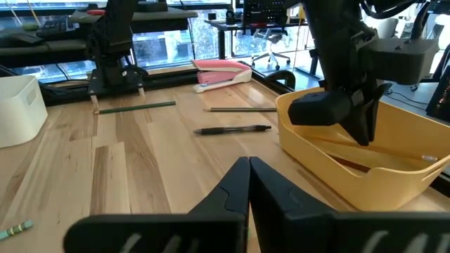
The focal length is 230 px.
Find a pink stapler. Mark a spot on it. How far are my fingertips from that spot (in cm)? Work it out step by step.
Where the fingertips would meet: pixel (251, 165), depth ≈ 10.9 cm
Pink stapler: pixel (222, 73), depth ≈ 58.9 cm
Forward = object depth − fingertip depth = 58.9 − 10.9 = 48.0 cm
Right of the fingertips ≈ -2.7 cm
Down from the fingertips ≈ -15.6 cm
Distance = √(forward² + right² + down²) = √(48.0² + (-2.7)² + (-15.6)²) = 50.5 cm
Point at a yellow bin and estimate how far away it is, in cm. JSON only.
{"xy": [405, 158], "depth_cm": 32.4}
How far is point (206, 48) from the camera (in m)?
3.359
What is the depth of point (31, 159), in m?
0.349
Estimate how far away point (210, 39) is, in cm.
331.1
